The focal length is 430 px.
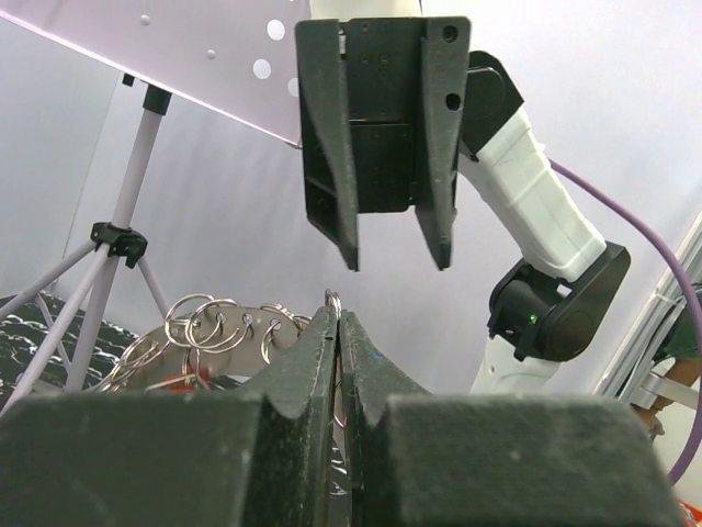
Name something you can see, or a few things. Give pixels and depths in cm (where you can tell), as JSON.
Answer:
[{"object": "thin metal keyring", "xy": [333, 298]}, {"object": "tripod", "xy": [122, 235], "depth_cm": 47.7}]

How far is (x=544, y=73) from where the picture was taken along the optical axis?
2.248 ft

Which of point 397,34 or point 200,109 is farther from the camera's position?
point 200,109

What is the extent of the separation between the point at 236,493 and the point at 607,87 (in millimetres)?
834

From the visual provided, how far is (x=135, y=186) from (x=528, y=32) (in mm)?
631

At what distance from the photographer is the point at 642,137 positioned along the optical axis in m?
0.686

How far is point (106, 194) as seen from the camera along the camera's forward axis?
815 millimetres

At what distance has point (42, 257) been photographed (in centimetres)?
79.9

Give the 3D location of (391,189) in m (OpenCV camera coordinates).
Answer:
(0.027, -0.044, 0.245)

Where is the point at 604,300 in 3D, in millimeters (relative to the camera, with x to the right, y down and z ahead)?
(252, 32, 410)

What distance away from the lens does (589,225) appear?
0.398 m

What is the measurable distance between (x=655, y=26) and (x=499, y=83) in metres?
0.570

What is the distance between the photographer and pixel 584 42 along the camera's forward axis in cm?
67.0

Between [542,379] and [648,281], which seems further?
[648,281]

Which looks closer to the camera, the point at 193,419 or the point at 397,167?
the point at 193,419

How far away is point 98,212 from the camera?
32.37 inches

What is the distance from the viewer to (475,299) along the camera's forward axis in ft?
2.492

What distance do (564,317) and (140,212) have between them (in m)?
0.721
